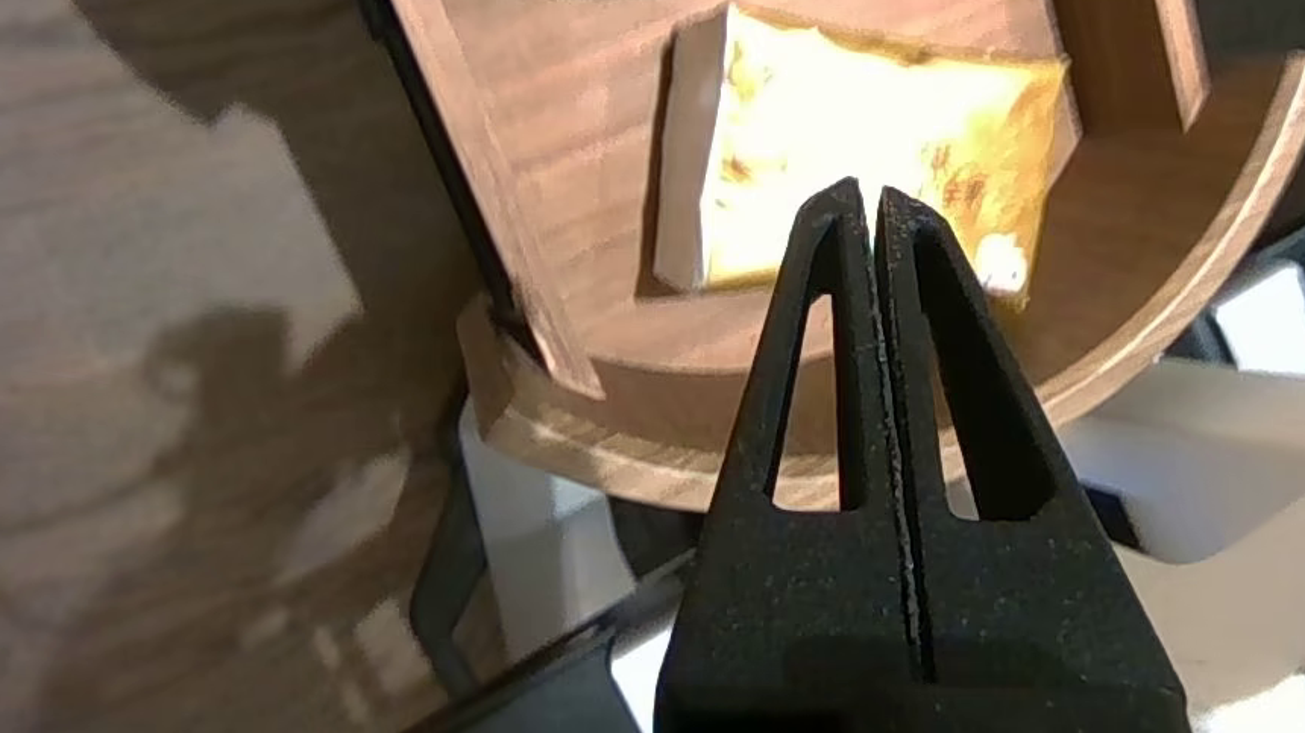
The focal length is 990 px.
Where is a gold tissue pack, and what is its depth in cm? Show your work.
Location: (811, 103)
Edge pixels: (661, 140), (1045, 194)
Apparent span = √((1045 - 661)² + (194 - 140)²) = 388 px
Real span ≈ 14.6 cm
Depth = focal length · real span / apparent span = 990 · 14.6 / 388 = 37.3 cm
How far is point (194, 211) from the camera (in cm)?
81.1
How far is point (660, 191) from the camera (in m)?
0.378
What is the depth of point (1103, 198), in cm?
41.4
